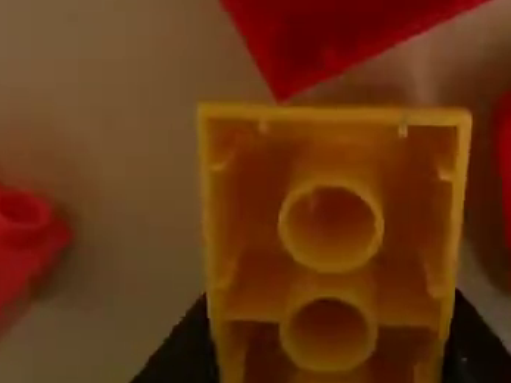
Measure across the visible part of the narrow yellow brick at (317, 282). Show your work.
Physical size ≈ 3.1 cm
Opposite edges: (206, 282), (455, 282)
Size in the image = 455 - 206 = 249 px
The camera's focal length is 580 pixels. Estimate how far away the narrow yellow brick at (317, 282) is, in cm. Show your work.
Depth = focal length · physical size / size in the image = 580 · 3.1 / 249 = 7.2 cm
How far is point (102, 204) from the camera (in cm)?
10.0
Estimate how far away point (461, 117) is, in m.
0.067
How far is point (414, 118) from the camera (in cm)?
6.8
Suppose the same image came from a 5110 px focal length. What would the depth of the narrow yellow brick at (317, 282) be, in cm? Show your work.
Depth = focal length · physical size / size in the image = 5110 · 3.1 / 249 = 63.6 cm
